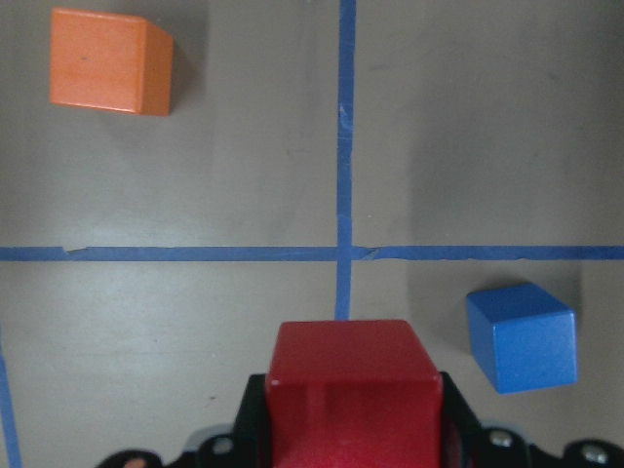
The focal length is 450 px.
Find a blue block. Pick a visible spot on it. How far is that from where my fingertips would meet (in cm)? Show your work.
Where the fingertips would meet: pixel (347, 397), depth: about 16.0 cm
Blue block: pixel (523, 331), depth: about 26.7 cm
Ahead = object depth - fingertip depth = 26.7 - 16.0 = 10.7 cm
Right of the fingertips: about 11.2 cm
Down from the fingertips: about 0.0 cm
Distance = sqrt(ahead^2 + right^2 + down^2) = sqrt(10.7^2 + 11.2^2 + 0.0^2) = 15.5 cm
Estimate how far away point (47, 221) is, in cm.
30.3
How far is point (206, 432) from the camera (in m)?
0.34
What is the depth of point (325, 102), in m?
0.29
